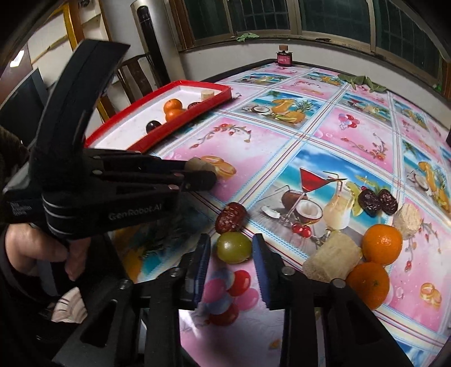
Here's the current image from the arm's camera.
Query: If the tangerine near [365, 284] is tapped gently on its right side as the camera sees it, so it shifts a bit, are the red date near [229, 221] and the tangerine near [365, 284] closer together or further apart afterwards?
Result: closer together
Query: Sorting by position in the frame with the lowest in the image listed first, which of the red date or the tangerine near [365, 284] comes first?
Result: the tangerine
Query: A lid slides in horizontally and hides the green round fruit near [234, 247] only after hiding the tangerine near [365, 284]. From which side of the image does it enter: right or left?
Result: right
